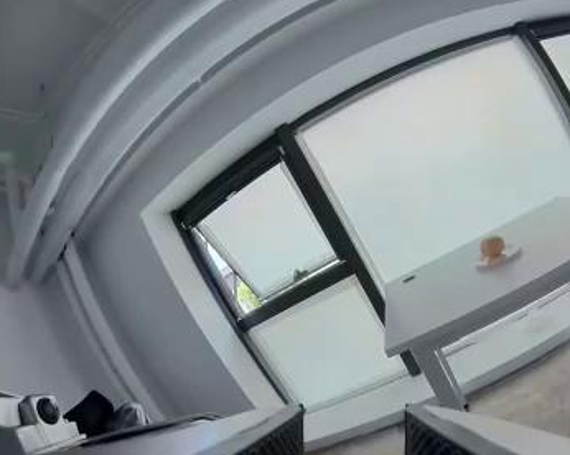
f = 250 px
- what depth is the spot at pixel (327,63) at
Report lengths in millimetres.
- 1087 millimetres
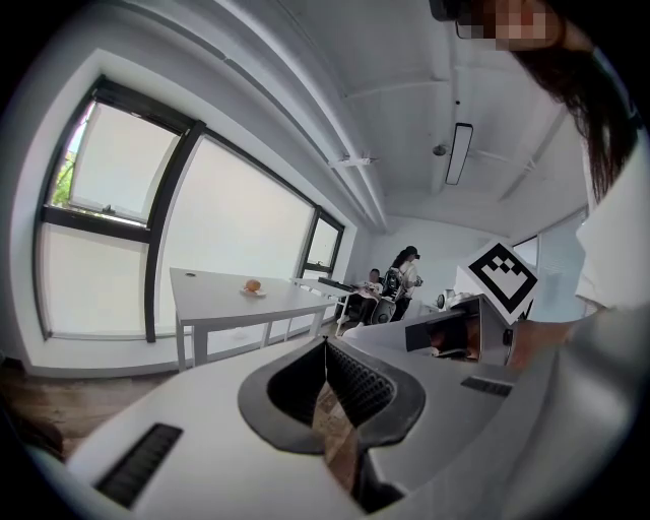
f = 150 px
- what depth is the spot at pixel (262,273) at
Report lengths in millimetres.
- 1643 millimetres
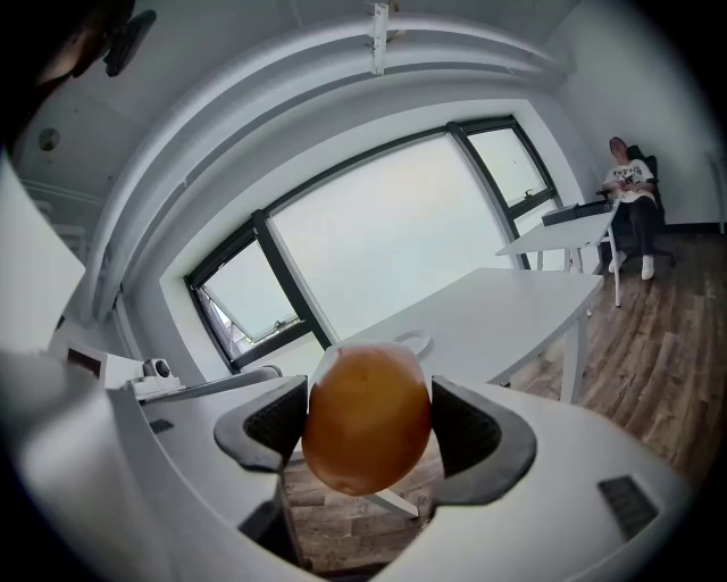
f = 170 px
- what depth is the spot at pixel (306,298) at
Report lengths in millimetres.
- 1088 millimetres
